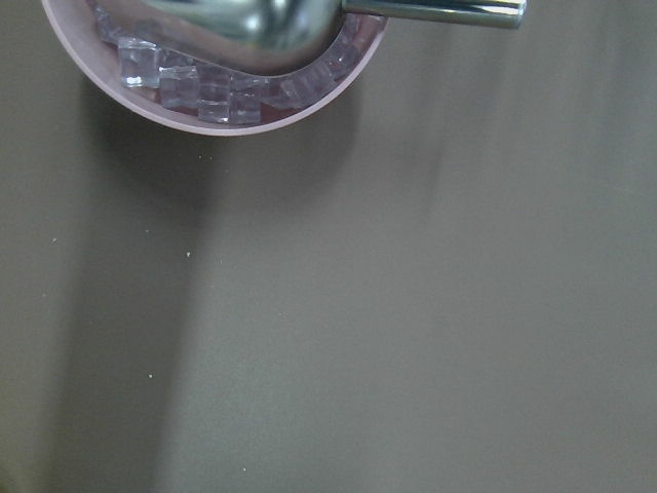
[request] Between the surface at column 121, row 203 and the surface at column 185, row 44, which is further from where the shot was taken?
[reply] the surface at column 121, row 203
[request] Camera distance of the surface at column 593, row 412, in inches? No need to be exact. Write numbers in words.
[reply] sixteen inches
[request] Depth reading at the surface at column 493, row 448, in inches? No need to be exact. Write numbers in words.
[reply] fifteen inches
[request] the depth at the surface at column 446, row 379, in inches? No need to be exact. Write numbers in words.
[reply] fifteen inches
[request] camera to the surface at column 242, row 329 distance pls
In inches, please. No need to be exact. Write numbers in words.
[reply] fourteen inches
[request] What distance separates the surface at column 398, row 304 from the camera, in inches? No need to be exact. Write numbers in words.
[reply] fifteen inches
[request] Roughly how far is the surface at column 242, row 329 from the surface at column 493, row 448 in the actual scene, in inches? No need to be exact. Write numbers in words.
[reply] nine inches
